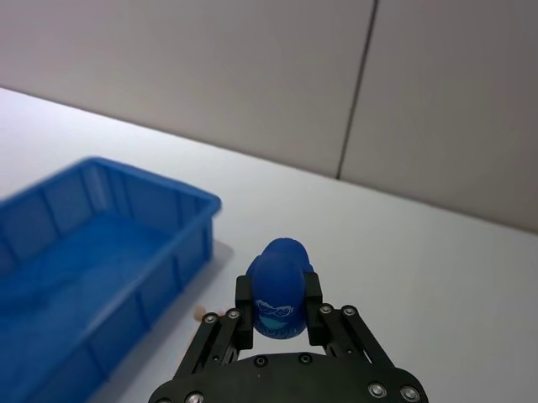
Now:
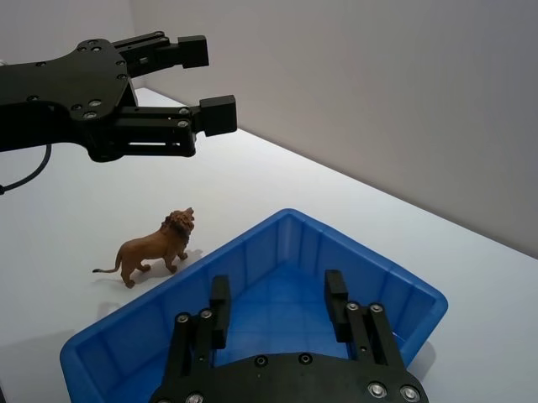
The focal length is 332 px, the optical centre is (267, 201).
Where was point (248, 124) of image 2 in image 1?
[73, 100]
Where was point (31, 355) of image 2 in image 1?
out of view
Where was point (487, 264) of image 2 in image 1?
[284, 185]
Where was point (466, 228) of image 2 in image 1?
[274, 163]
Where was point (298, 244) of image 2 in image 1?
[109, 190]
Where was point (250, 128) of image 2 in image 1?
[75, 105]
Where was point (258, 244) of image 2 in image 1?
[62, 192]
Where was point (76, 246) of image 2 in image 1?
out of view
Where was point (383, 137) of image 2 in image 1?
[194, 94]
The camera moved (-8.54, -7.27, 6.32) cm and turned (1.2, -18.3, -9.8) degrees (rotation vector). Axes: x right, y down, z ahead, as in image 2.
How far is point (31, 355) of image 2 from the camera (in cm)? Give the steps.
Same point in image 1: out of view, so can't triangulate
Depth ≈ 30.2 cm
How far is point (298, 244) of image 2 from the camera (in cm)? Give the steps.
Same point in image 1: (109, 190)
Lens distortion: small
With the camera's turn undone = (109, 190) rotated by (-1.2, 18.3, 9.8) degrees = (228, 182)
Shift in x = 228 - 298 = -70 px
Pixels from centre = 228 - 267 = -39 px
Depth = (focal length * move right - pixels from centre * move ahead) / shift = (332 * (-8.54) - (-39) * 6.32) / (-70) = (-2835.28 - (-246.48)) / (-70) = -2588.8 / (-70) = 37.0 cm
